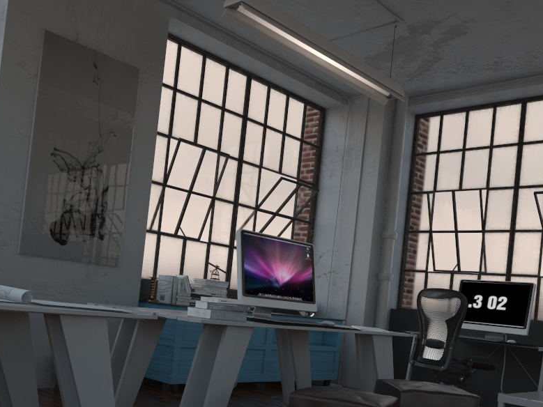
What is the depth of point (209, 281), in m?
5.749
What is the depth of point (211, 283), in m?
5.760
